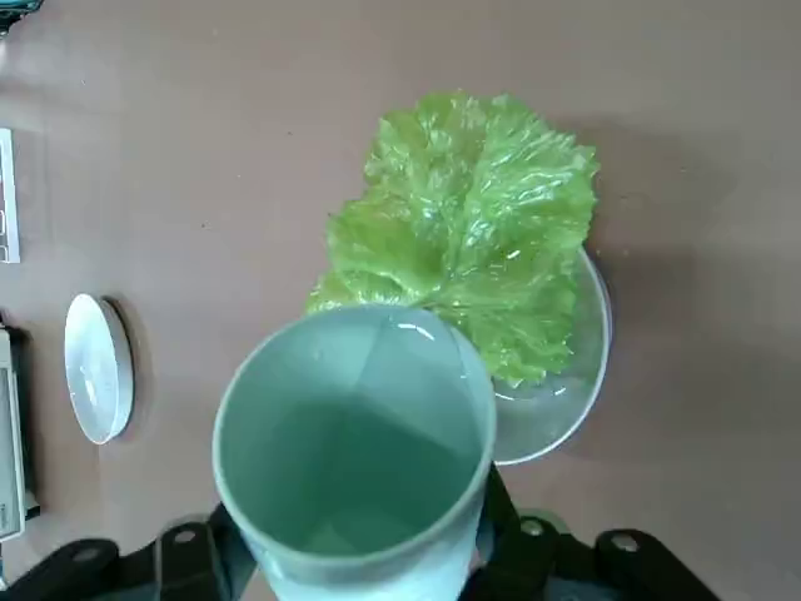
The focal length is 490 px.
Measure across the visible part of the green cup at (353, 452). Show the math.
Real size: about 6.6 cm
Opposite edges: (213, 452), (492, 452)
Apparent size = 492 - 213 = 279 px
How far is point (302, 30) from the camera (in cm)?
33.3
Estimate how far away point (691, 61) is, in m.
0.19
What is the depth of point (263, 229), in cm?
37.7
